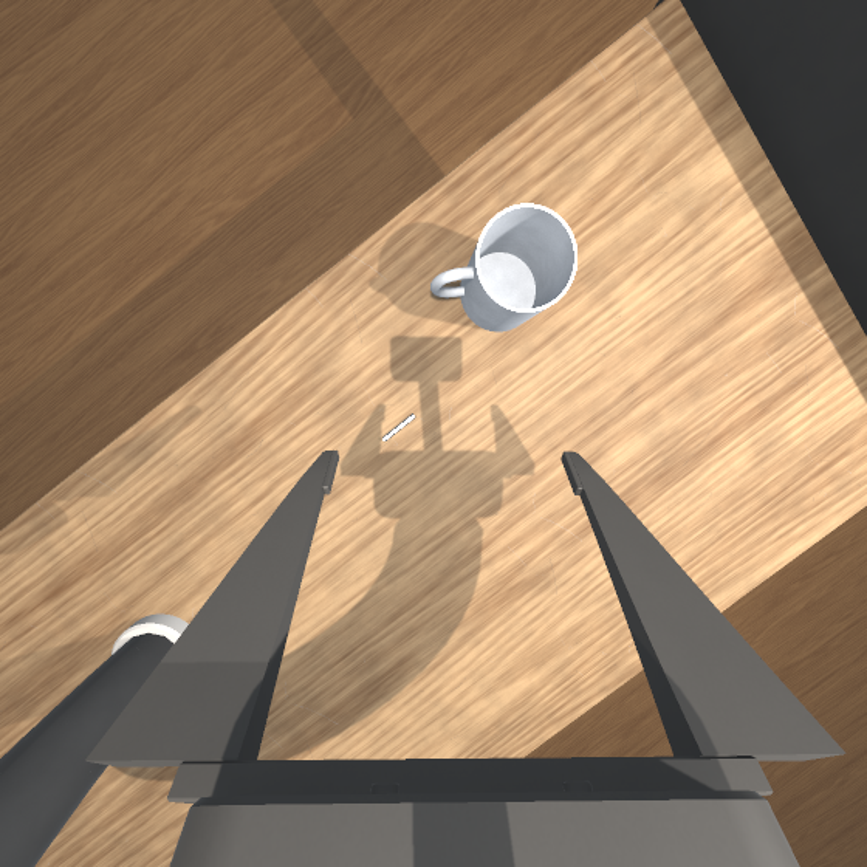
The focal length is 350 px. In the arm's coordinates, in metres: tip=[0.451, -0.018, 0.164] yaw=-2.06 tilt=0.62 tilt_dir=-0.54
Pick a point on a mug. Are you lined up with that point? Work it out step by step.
Mug: at (514, 268)
Spot straight below the gripper: (427, 414)
Error right in the image: about 0.096 m
Error up in the image: about 0.163 m
Image right, in the arm's axes = (cos(yaw), sin(yaw)) = (cos(-2.06), sin(-2.06)) = (-0.470, -0.883)
Image up, in the arm's axes = (-sin(yaw), cos(yaw)) = (0.883, -0.470)
Move = error right * image right + error up * image up = 0.096 * (-0.470, -0.883) + 0.163 * (0.883, -0.470) = (0.099, -0.161) m
New position = tip + move = (0.451, -0.018) + (0.099, -0.161) = (0.550, -0.179) m
Distance to move = sqrt(0.099^2 + (-0.161)^2) = 0.189 m
Lined up (within 0.02 m)? 0.189 >= 0.02, so no
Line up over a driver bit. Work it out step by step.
Driver bit: at (398, 428)
Spot straight below the gripper: (427, 414)
Error right in the image: about -0.034 m
Error up in the image: about -0.016 m
Image right, in the arm's axes = (cos(yaw), sin(yaw)) = (cos(-2.06), sin(-2.06)) = (-0.470, -0.883)
Image up, in the arm's axes = (-sin(yaw), cos(yaw)) = (0.883, -0.470)
Move = error right * image right + error up * image up = -0.034 * (-0.470, -0.883) + (-0.016) * (0.883, -0.470) = (0.002, 0.038) m
New position = tip + move = (0.451, -0.018) + (0.002, 0.038) = (0.453, 0.020) m
Distance to move = sqrt(0.002^2 + 0.038^2) = 0.038 m
Already lined up (within 0.02 m)? 0.038 >= 0.02, so no
